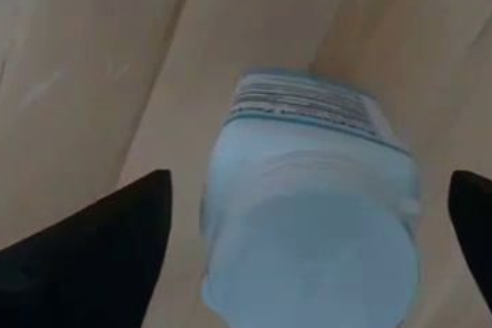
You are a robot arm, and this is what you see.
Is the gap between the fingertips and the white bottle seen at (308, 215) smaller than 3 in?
yes
